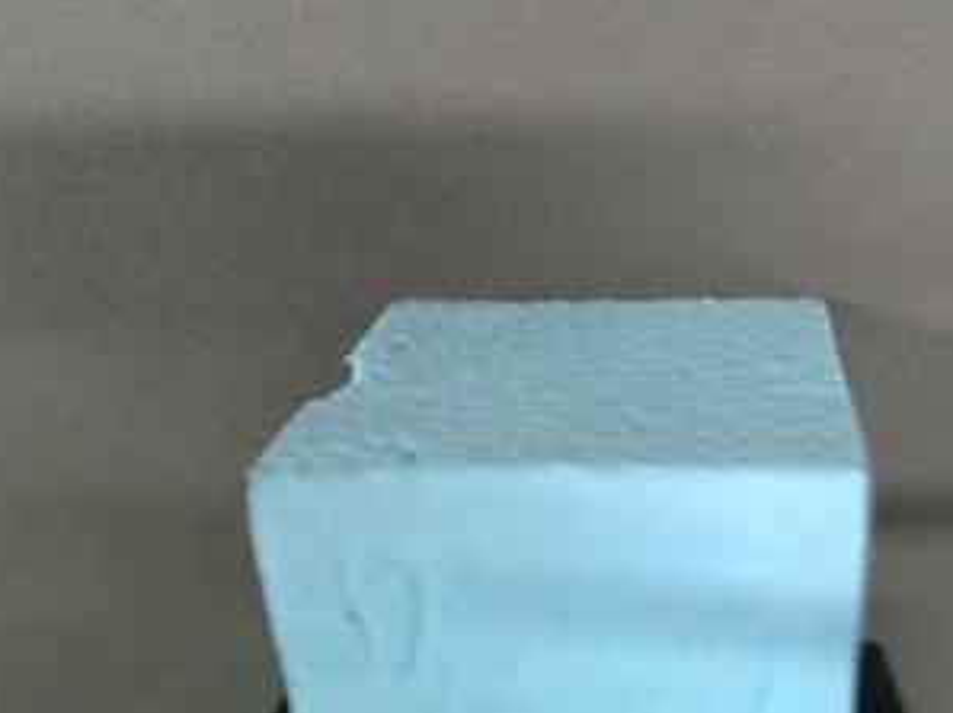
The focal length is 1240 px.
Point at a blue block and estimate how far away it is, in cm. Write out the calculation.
Position in the image: (564, 541)
Opposite edges: (279, 657), (855, 657)
Apparent size = 855 - 279 = 576 px
True size ≈ 5.5 cm
Distance = focal length × true size / apparent size = 1240 × 5.5 / 576 = 11.8 cm
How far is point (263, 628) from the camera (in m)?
0.186
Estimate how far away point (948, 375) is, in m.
0.173
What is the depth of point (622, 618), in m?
0.114
